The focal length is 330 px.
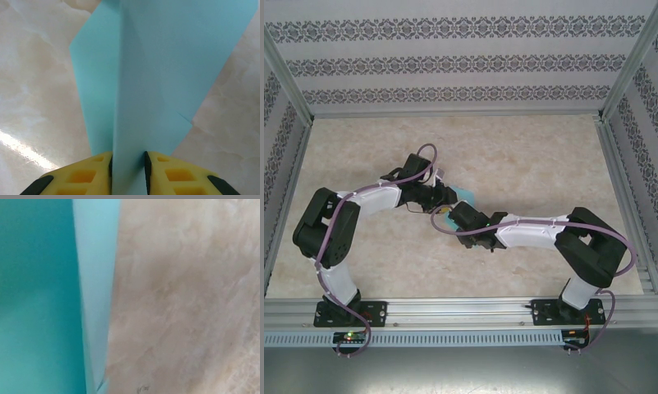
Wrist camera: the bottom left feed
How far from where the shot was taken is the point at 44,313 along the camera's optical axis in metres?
0.14

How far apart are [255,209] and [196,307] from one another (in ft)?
0.35

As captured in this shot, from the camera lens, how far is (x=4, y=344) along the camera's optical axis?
4.91 inches

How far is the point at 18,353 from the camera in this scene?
0.13 meters

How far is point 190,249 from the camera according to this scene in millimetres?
218

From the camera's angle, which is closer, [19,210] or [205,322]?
[19,210]

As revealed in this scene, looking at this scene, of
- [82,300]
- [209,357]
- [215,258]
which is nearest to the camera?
[82,300]

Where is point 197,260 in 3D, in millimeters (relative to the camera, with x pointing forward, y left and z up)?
(229, -46, 25)

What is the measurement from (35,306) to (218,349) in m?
0.22

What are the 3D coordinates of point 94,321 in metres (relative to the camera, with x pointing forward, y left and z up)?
(0.159, 0.018, -0.012)

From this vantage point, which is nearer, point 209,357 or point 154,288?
point 154,288

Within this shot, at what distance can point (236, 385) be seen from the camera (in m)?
0.40

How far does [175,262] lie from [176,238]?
0.051 feet

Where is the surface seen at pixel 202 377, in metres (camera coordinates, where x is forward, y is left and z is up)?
(0.297, -0.067, -0.075)

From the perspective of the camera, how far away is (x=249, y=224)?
0.28 m

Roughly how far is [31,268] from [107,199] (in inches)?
1.87

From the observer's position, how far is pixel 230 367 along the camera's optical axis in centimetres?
35.6

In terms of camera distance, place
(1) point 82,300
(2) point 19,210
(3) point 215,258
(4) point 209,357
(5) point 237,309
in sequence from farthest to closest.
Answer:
(5) point 237,309 > (4) point 209,357 > (3) point 215,258 > (1) point 82,300 > (2) point 19,210

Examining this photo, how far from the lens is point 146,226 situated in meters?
0.18

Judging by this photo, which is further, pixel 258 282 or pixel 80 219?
pixel 258 282

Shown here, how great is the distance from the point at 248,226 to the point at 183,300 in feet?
0.34

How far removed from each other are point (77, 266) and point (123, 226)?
0.03 metres

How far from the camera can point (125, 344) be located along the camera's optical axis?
18.9 centimetres
